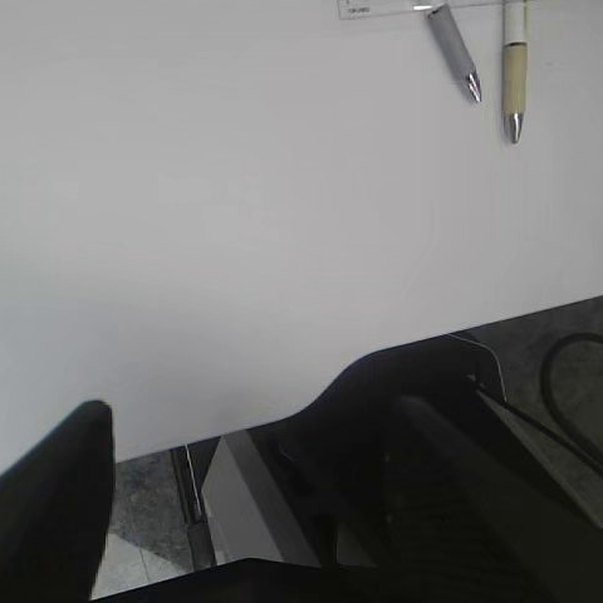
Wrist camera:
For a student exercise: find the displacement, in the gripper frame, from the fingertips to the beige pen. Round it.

Right by 6 in, up by 2 in and forward by 10 in.

